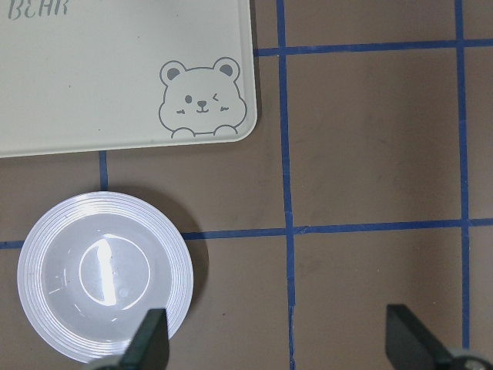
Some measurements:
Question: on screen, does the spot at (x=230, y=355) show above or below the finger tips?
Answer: below

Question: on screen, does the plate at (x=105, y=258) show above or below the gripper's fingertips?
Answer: above

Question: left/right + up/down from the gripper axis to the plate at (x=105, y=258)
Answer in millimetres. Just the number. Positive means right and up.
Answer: (-204, -69)

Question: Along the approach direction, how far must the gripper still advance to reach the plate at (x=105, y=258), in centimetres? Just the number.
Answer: 31.1

